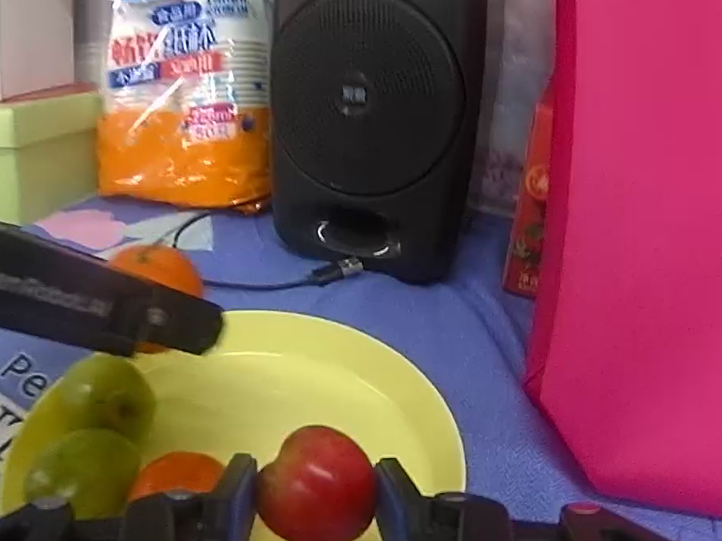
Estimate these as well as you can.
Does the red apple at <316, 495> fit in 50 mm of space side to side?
Yep
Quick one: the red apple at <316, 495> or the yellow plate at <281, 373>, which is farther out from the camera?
The yellow plate
